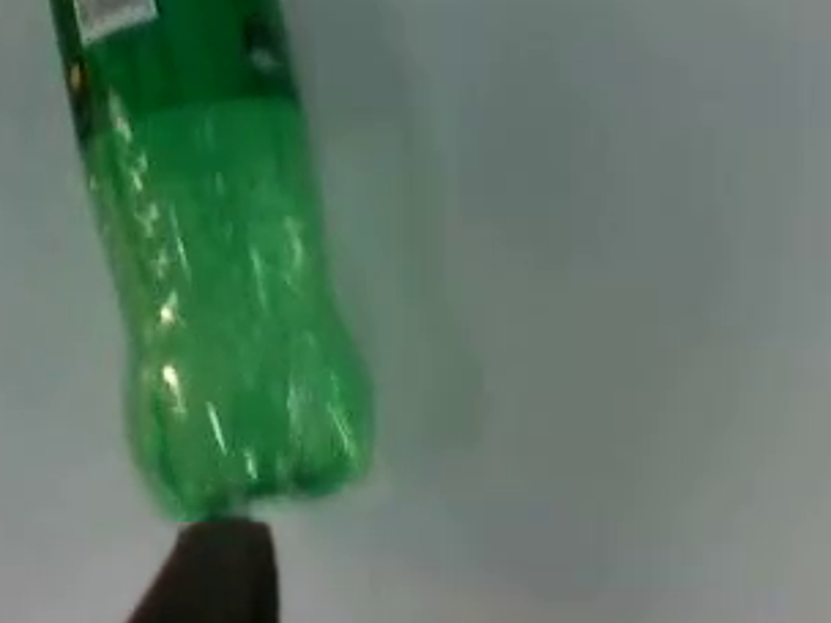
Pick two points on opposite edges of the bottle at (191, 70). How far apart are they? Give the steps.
True span ≈ 5.8 cm
Edge pixels: (69, 97), (288, 50)
Span in the image = √((288 - 69)² + (97 - 50)²) = 224 px
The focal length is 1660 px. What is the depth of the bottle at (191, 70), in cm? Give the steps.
Depth = focal length · true span / span in the image = 1660 · 5.8 / 224 = 43.0 cm
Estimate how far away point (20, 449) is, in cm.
44.8
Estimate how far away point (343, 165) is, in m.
0.474
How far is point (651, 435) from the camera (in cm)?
45.6
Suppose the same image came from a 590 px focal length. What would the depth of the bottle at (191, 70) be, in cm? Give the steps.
Depth = focal length · true span / span in the image = 590 · 5.8 / 224 = 15.3 cm
